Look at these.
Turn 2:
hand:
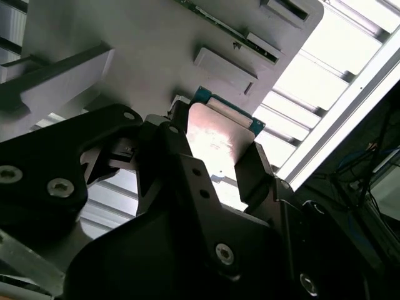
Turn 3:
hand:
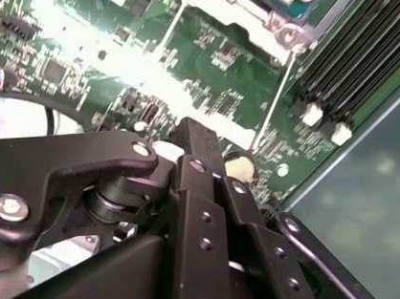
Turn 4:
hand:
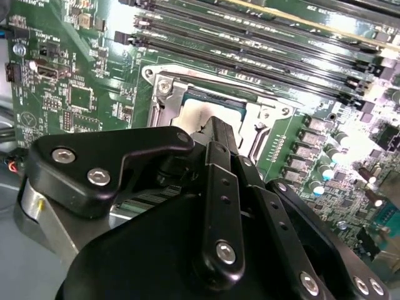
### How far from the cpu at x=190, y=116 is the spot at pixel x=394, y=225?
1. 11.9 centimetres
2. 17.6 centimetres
2

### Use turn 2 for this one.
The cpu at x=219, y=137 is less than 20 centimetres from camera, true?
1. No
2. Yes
2

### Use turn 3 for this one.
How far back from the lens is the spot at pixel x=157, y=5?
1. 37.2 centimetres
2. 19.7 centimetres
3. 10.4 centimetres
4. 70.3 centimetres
2

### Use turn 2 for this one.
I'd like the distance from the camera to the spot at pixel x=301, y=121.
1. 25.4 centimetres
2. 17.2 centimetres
1

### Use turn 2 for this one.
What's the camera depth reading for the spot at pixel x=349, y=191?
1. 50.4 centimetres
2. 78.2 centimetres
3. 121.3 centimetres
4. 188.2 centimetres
3

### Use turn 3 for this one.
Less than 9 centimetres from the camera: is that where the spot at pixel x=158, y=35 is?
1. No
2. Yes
1

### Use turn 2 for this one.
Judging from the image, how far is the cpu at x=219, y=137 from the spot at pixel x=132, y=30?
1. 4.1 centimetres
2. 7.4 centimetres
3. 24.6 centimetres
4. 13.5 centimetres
4

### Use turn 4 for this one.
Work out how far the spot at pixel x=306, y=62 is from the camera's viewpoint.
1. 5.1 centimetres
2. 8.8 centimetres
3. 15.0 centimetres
3

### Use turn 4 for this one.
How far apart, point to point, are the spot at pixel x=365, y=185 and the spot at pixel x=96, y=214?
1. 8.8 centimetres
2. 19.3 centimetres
2

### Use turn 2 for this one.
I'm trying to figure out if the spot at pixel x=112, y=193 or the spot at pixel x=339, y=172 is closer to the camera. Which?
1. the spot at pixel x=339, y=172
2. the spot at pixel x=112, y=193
2

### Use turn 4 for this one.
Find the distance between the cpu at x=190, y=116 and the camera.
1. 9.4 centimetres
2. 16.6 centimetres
2

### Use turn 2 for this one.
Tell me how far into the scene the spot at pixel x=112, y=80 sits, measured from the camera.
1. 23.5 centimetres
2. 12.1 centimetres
1

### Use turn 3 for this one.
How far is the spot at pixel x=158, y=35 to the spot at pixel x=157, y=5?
1.5 centimetres

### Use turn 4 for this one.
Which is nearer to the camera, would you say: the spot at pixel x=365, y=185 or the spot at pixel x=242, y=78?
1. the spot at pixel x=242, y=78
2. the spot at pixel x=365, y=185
1

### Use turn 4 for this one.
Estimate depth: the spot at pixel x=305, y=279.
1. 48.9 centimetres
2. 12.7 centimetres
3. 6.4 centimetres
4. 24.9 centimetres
3

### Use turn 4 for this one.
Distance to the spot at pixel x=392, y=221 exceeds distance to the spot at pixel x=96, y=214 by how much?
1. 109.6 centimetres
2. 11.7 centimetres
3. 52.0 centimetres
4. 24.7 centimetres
2

